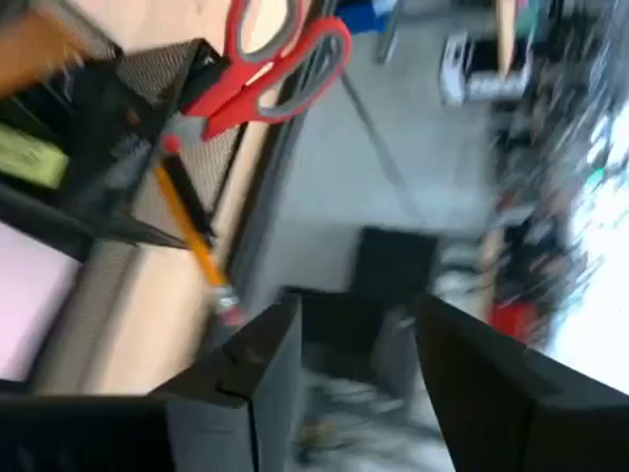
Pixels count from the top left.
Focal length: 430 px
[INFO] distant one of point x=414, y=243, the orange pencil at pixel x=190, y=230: Point x=414, y=243
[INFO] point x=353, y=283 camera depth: 2.54 metres
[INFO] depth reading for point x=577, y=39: 4.04 metres
